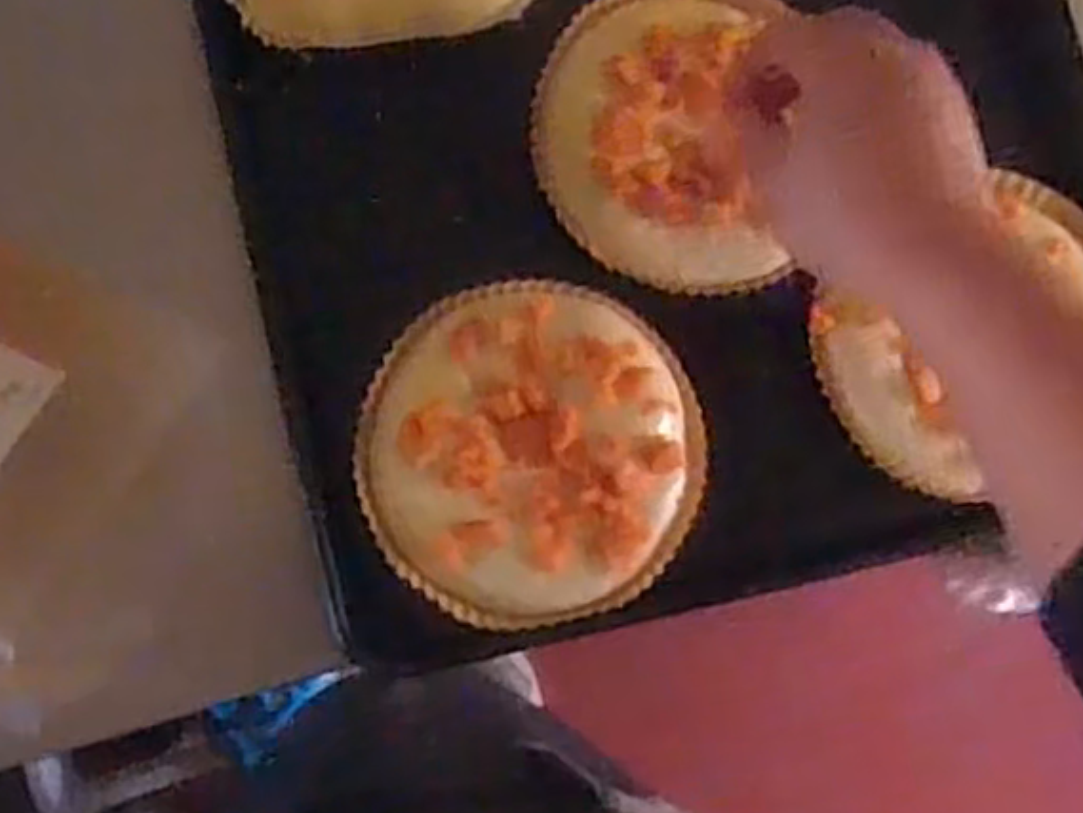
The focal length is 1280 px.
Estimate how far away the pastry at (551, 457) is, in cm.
56.1
